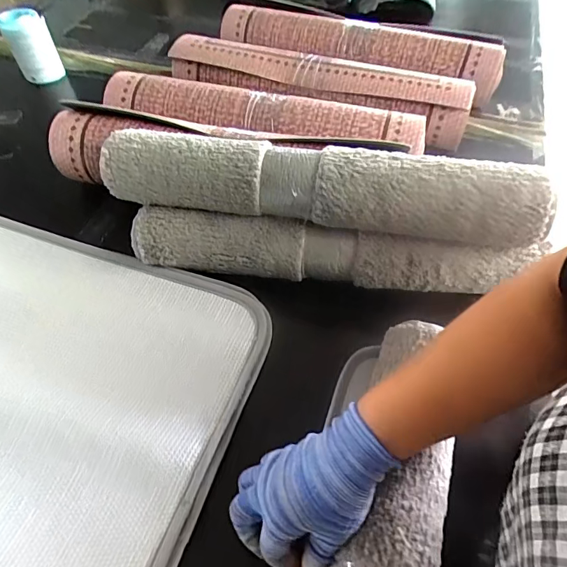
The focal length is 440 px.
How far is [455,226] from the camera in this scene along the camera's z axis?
471 mm

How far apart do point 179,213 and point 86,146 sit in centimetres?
19.9

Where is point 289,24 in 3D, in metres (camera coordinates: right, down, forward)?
(0.012, -0.515, 0.871)

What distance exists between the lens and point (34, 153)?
77.3cm

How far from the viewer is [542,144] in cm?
75.5

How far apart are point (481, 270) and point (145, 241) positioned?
40.2cm

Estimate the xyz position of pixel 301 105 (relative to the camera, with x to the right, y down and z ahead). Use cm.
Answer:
(2.7, -26.9, 66.1)

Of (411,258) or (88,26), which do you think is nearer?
(411,258)

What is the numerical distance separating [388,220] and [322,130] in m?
0.234

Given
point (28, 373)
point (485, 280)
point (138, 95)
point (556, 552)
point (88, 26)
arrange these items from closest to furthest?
point (556, 552) < point (28, 373) < point (485, 280) < point (138, 95) < point (88, 26)

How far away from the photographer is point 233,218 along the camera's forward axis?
1.775ft

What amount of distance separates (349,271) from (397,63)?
1.619 feet

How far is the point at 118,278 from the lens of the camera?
56.0 cm

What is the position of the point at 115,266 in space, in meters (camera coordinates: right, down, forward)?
(-0.217, -0.022, 0.567)

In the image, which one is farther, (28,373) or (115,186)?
(115,186)

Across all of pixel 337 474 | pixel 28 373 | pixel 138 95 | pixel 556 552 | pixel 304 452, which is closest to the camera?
pixel 556 552

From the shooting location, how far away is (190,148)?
512mm

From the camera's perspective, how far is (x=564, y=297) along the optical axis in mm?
310

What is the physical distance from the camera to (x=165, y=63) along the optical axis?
37.32 inches

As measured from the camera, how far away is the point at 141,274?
1.839 feet

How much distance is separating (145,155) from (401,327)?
0.351 metres

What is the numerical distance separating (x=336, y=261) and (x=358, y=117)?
0.247 metres
